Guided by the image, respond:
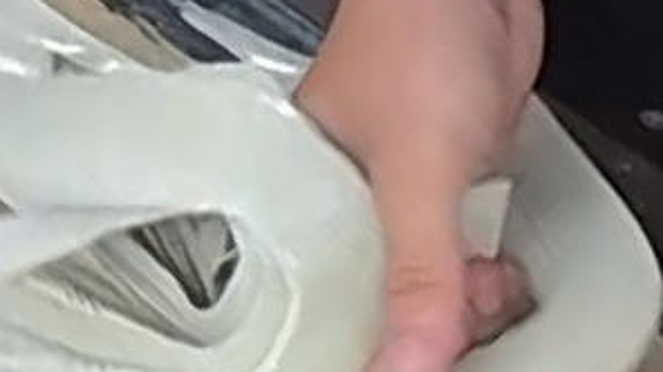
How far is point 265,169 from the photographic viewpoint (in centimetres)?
35.6

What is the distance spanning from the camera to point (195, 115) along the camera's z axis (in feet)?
1.178

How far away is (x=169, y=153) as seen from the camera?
358 mm

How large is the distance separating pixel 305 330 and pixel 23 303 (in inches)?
3.48

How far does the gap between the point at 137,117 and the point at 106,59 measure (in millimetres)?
238

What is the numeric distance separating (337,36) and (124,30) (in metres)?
0.233

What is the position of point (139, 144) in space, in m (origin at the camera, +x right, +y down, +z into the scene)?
(-0.048, -0.010, 0.360)

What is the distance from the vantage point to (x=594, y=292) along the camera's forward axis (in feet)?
1.279

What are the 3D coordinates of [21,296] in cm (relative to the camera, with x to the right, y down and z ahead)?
(-8.8, 3.1, 40.9)

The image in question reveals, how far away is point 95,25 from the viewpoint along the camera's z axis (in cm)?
60.3

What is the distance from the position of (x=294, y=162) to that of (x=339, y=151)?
0.48 inches

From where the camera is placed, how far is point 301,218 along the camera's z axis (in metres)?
0.360

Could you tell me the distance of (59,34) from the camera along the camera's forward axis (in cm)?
59.9

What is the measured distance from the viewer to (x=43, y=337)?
400 mm

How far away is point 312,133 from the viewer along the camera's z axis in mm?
360

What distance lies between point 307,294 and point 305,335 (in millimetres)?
11

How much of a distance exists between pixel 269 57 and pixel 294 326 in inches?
9.47

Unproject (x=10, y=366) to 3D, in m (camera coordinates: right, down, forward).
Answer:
(-0.089, 0.050, 0.402)
